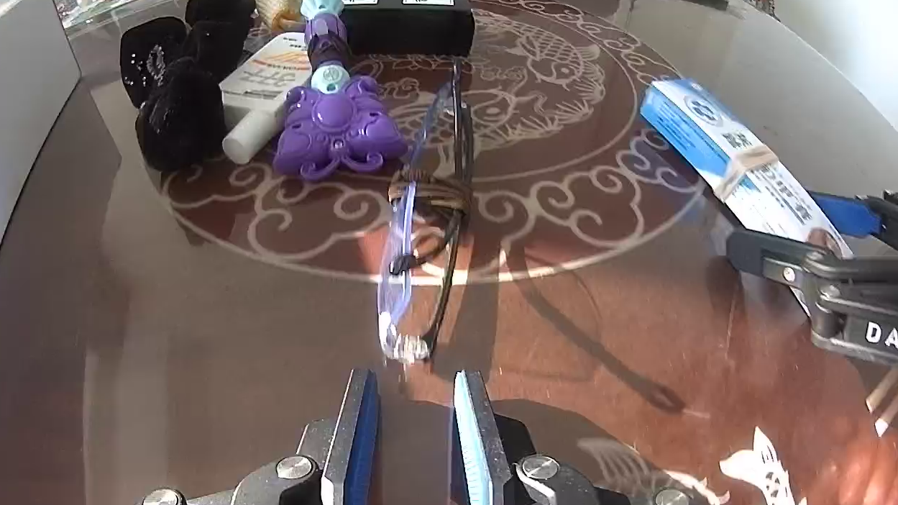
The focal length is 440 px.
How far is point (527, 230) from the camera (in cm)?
17.0
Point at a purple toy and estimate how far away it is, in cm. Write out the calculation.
Pixel: (347, 127)
Edge pixels: (279, 139), (391, 119)
Size in the image = √((391 − 279)² + (139 − 119)²) = 114 px
Actual size ≈ 4.9 cm
Distance from the camera = focal length × actual size / size in the image = 440 × 4.9 / 114 = 18.9 cm
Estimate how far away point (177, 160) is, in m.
0.17
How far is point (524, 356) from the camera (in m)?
0.14
